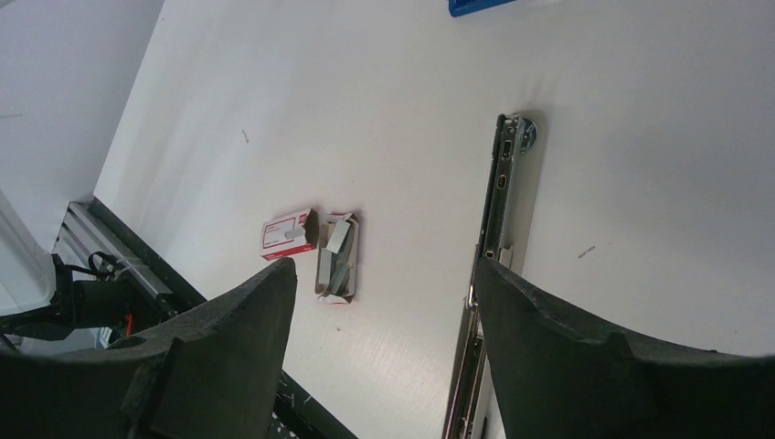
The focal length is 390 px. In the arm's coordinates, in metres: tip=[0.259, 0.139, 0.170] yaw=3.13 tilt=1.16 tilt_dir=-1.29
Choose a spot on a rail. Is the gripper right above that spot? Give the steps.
Rail: at (498, 238)
Spot straight below the gripper: (510, 278)
Gap right in the picture ~ 0.001 m
Gap up in the picture ~ 0.026 m
Picture right, in the arm's axes = (cos(yaw), sin(yaw)) = (cos(3.13), sin(3.13)) = (-1.000, 0.012)
Picture up, in the arm's axes = (-sin(yaw), cos(yaw)) = (-0.012, -1.000)
Move = gap right * picture right + gap up * picture up = 0.001 * (-1.000, 0.012) + 0.026 * (-0.012, -1.000) = (-0.001, -0.026) m
Goal = tip + move = (0.259, 0.139) + (-0.001, -0.026) = (0.258, 0.113) m
Distance to move = sqrt((-0.001)**2 + (-0.026)**2) = 0.026 m
Lined up (within 0.02 m)? 0.026 >= 0.02, so no
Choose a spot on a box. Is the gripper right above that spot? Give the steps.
Box: at (288, 233)
Spot straight below the gripper: (510, 278)
Gap right in the picture ~ -0.212 m
Gap up in the picture ~ 0.047 m
Picture right, in the arm's axes = (cos(yaw), sin(yaw)) = (cos(3.13), sin(3.13)) = (-1.000, 0.012)
Picture up, in the arm's axes = (-sin(yaw), cos(yaw)) = (-0.012, -1.000)
Move = gap right * picture right + gap up * picture up = -0.212 * (-1.000, 0.012) + 0.047 * (-0.012, -1.000) = (0.211, -0.050) m
Goal = tip + move = (0.259, 0.139) + (0.211, -0.050) = (0.470, 0.089) m
Distance to move = sqrt(0.211**2 + (-0.050)**2) = 0.217 m
Lined up (within 0.02 m)? 0.217 >= 0.02, so no
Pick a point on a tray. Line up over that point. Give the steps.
Tray: at (336, 261)
Spot straight below the gripper: (510, 278)
Gap right in the picture ~ -0.158 m
Gap up in the picture ~ 0.018 m
Picture right, in the arm's axes = (cos(yaw), sin(yaw)) = (cos(3.13), sin(3.13)) = (-1.000, 0.012)
Picture up, in the arm's axes = (-sin(yaw), cos(yaw)) = (-0.012, -1.000)
Move = gap right * picture right + gap up * picture up = -0.158 * (-1.000, 0.012) + 0.018 * (-0.012, -1.000) = (0.158, -0.020) m
Goal = tip + move = (0.259, 0.139) + (0.158, -0.020) = (0.417, 0.119) m
Distance to move = sqrt(0.158**2 + (-0.020)**2) = 0.159 m
Lined up before the move (within 0.02 m)? 0.159 >= 0.02, so no
